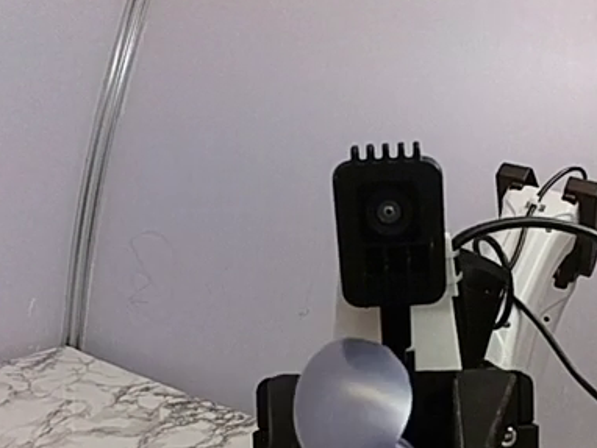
1. Depth estimate for point (225, 263), please. Roughly is fine.
about 87 cm
2. Can you tell how far point (330, 331) is from the camera? Roughly is fine.
about 81 cm
3. How far into the scene is point (550, 58), counting from the camera? Roughly is fine.
about 72 cm
4. How far away does point (180, 106) sit from the point where this was shot? Roughly is fine.
about 92 cm
5. Give the 3D distance separating point (550, 58) and point (180, 106). Roughly is fine.
about 62 cm
6. Give the depth of point (236, 230) relative to the camera. Roughly is fine.
about 87 cm
7. Estimate the distance between the camera and point (100, 5). Roughly is fine.
about 88 cm
